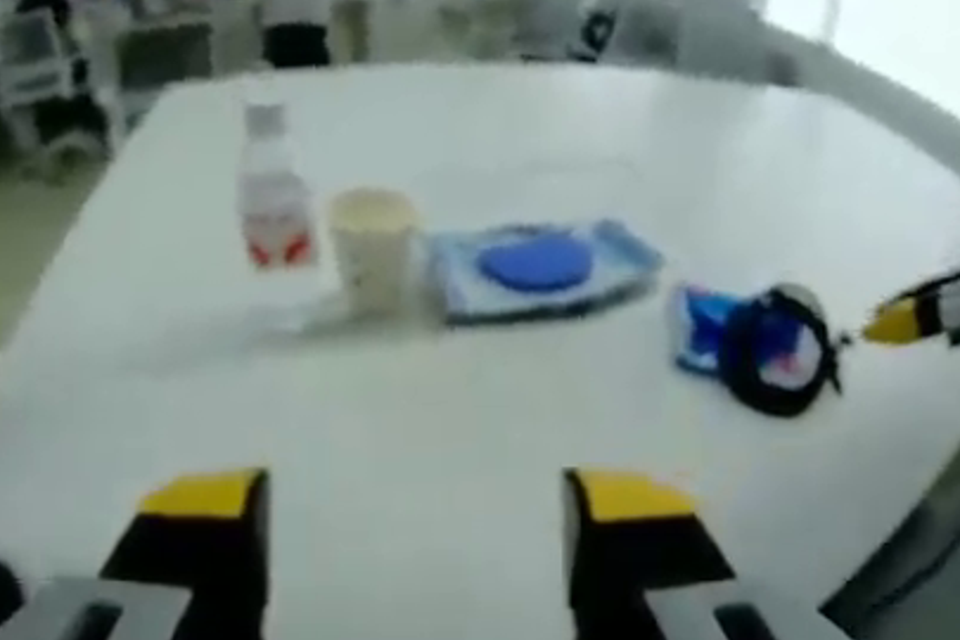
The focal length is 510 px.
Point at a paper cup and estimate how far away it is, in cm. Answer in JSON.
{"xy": [373, 250], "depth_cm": 35.5}
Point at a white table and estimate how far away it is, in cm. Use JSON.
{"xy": [416, 444], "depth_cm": 29.8}
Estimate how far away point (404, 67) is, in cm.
108.5
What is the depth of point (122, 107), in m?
1.611
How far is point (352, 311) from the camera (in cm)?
39.9
